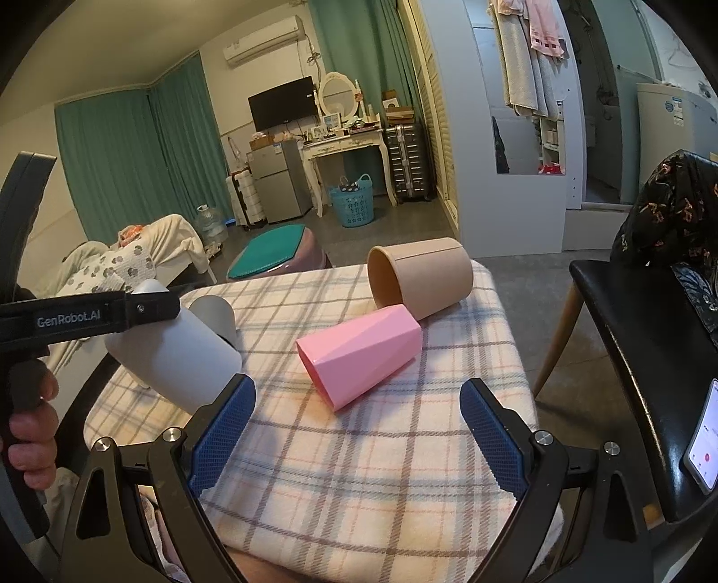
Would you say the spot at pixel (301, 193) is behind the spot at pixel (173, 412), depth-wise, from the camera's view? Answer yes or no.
Yes.
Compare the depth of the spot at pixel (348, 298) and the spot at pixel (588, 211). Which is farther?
spot at pixel (588, 211)
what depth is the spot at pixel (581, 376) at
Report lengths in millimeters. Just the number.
656
